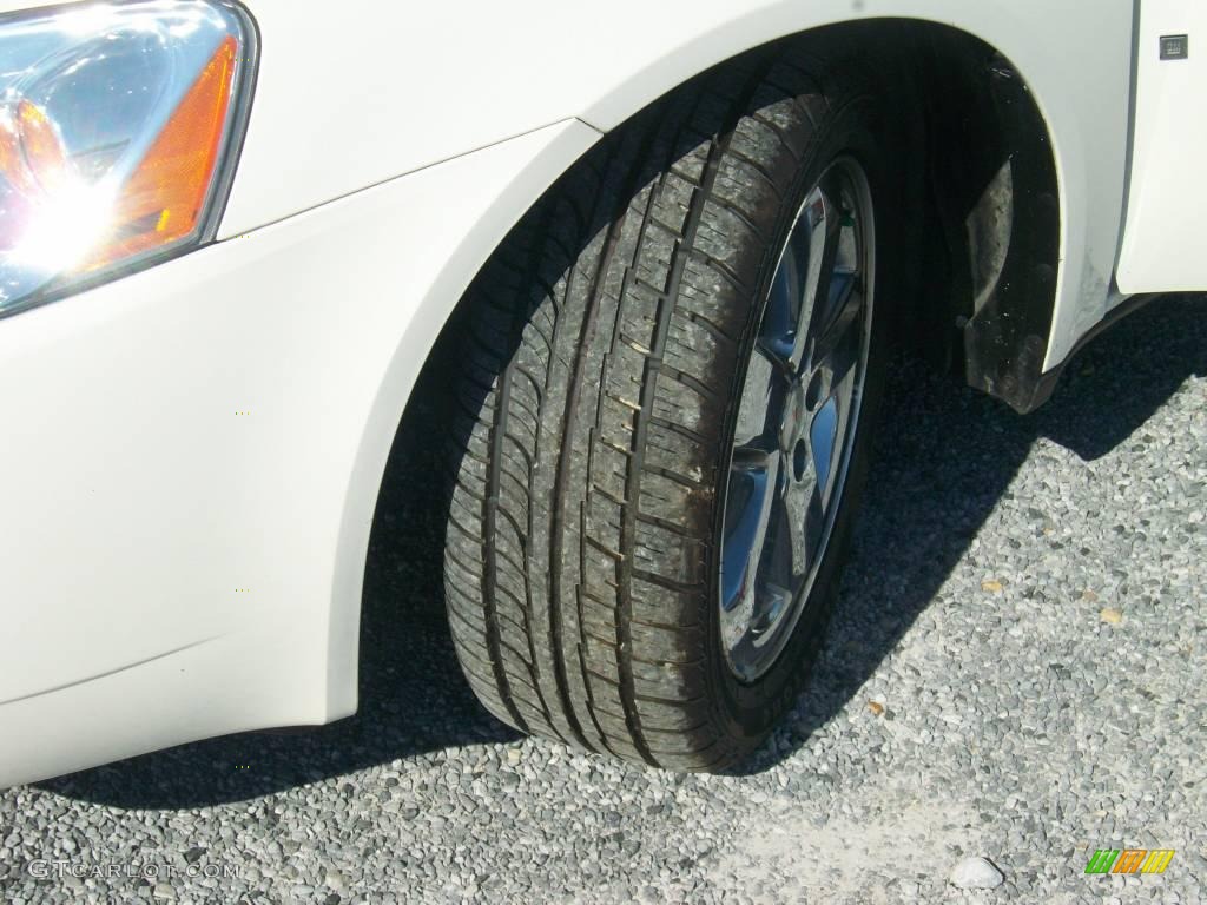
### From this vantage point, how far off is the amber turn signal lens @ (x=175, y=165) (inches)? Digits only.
57.0

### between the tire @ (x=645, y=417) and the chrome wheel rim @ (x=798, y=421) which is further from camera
chrome wheel rim

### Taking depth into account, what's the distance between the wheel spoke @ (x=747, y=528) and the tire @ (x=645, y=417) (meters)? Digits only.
0.300

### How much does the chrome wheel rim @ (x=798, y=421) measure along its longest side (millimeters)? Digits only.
483

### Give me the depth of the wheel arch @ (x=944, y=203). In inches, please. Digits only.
76.4

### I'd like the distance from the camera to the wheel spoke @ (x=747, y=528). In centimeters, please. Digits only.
189.1

